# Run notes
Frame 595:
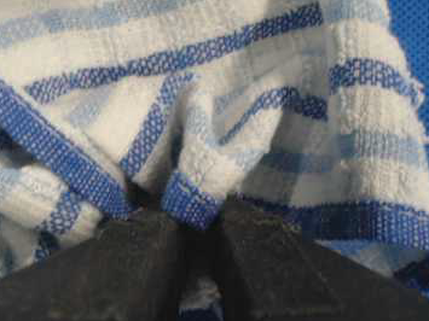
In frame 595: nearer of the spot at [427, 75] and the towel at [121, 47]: The towel at [121, 47].
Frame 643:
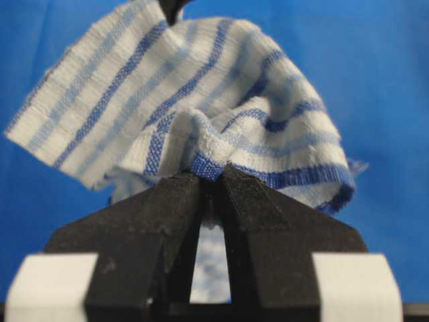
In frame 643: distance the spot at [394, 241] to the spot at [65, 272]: 2.7 inches.
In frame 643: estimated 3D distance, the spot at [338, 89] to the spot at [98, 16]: 11.2 inches.
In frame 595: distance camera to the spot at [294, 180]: 5.1 inches.
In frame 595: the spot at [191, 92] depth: 5.2 inches.
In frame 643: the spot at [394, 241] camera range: 3.5 inches.
